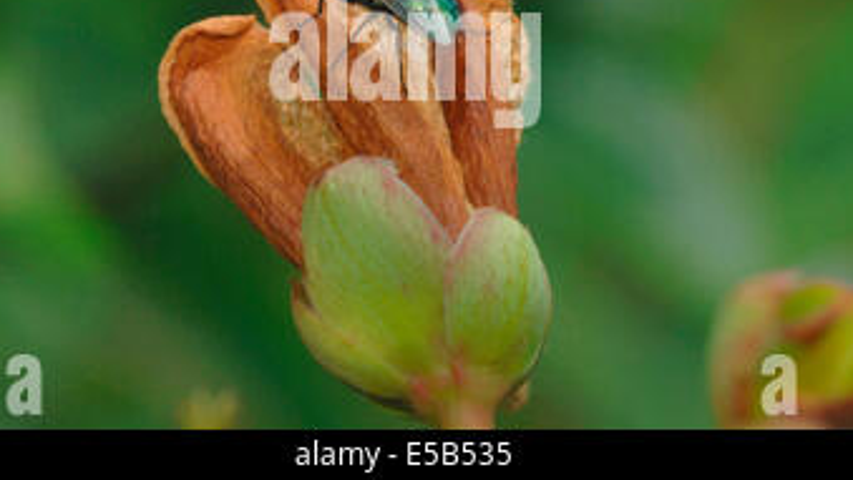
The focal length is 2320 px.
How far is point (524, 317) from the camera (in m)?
0.10
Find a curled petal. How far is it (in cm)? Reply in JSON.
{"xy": [368, 116], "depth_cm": 10.6}
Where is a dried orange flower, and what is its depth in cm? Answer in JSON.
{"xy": [373, 192], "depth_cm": 10.2}
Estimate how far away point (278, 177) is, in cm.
10.6
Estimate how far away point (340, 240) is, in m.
0.10
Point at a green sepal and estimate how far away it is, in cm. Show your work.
Pixel: (373, 270)
Edges: (353, 159), (401, 393)
Span in pixels = sqrt((401 - 353)^2 + (393 - 159)^2) = 239 px
Actual span: about 1.1 cm
Depth = focal length * actual span / span in pixels = 2320 * 1.1 / 239 = 10.7 cm
